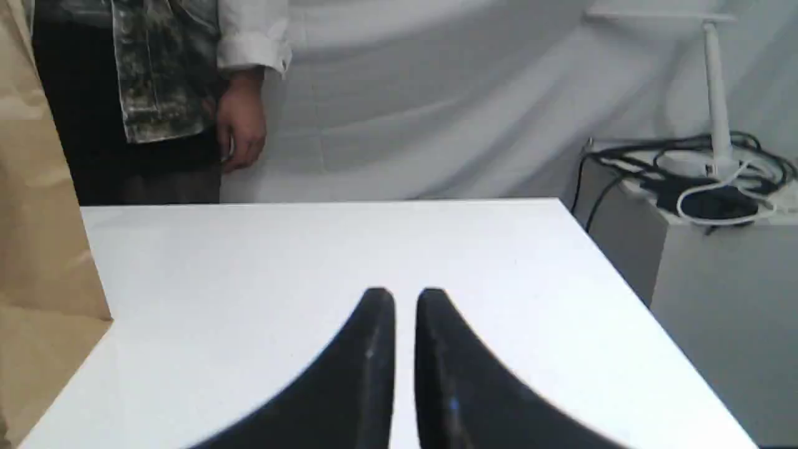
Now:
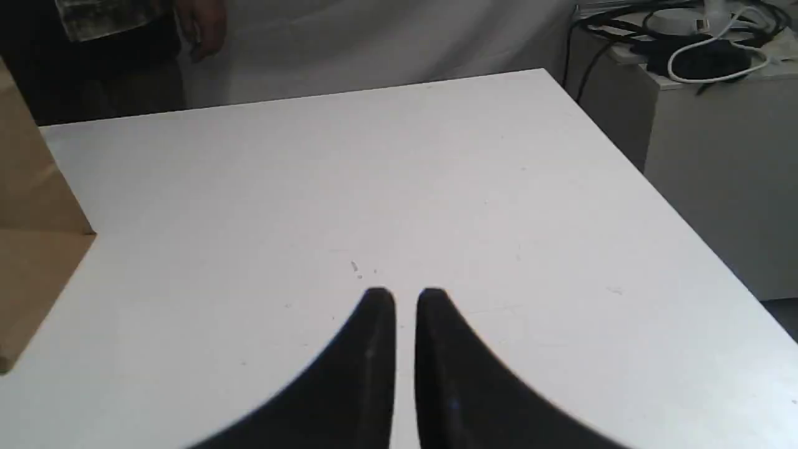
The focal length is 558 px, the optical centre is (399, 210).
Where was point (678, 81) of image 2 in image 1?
[687, 220]
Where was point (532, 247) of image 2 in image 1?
[540, 379]
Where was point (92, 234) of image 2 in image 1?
[109, 320]
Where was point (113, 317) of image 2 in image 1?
[118, 409]
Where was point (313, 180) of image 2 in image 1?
[329, 286]
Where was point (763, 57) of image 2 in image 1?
[770, 206]
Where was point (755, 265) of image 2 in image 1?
[763, 413]
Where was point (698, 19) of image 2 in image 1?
[707, 163]
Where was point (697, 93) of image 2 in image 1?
[705, 233]
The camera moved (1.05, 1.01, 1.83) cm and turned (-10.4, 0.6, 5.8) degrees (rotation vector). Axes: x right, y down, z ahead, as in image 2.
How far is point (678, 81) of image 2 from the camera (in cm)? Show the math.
Same point in image 1: (687, 220)
Lens distortion: small
Without the rotation = (687, 220) rotated by (10.4, -0.6, -5.8) degrees = (679, 89)
Shift in y = 89 - 81 = 8 px, too small to triangulate
Estimated depth: about 101.8 cm
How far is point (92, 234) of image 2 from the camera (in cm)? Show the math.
Same point in image 1: (109, 320)
Lens distortion: small
Without the rotation = (109, 320) rotated by (10.4, -0.6, -5.8) degrees = (116, 246)
Shift in x = 116 - 92 = 24 px
Pixels from centre = 116 - 399 = -283 px
Depth = (focal length * move right - pixels from centre * move ahead) / shift = (558 * 1.05 - (-283) * 1.83) / 24 = (585.9 - (-517.89)) / 24 = 1103.79 / 24 = 46.0 cm
